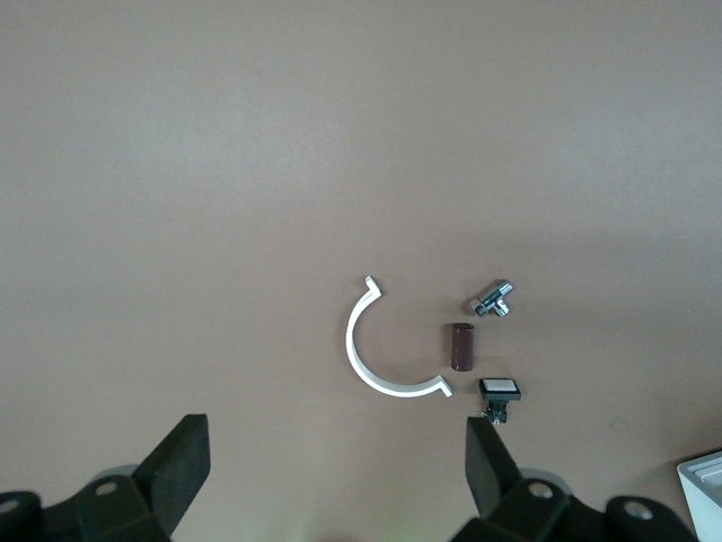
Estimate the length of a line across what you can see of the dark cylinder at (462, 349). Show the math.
Actual size ≈ 6.4 cm
Opposite edges: (462, 371), (463, 323)
Apparent size = √((463 - 462)² + (371 - 323)²) = 48 px
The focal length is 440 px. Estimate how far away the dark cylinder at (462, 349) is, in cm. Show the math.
Distance from the camera = focal length × actual size / apparent size = 440 × 6.4 / 48 = 58.7 cm
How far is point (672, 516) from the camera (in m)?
0.094
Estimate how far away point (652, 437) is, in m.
0.627
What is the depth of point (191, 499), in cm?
13.6
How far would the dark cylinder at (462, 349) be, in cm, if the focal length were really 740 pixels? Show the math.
Distance from the camera = focal length × actual size / apparent size = 740 × 6.4 / 48 = 98.7 cm
